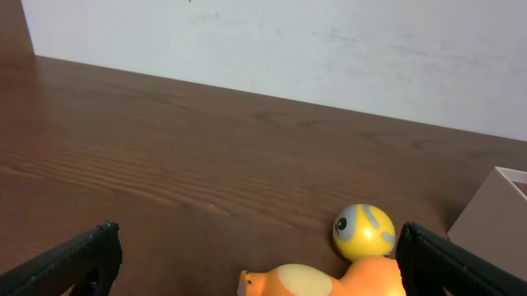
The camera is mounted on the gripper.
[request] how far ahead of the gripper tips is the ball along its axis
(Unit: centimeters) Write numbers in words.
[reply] Thirteen centimetres.
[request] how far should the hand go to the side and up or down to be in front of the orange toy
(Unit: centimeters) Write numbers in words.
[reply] Right nine centimetres and down twelve centimetres.
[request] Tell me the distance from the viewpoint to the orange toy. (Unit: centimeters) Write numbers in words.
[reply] Twenty-one centimetres.
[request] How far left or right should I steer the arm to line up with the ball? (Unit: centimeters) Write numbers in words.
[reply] Right ten centimetres.
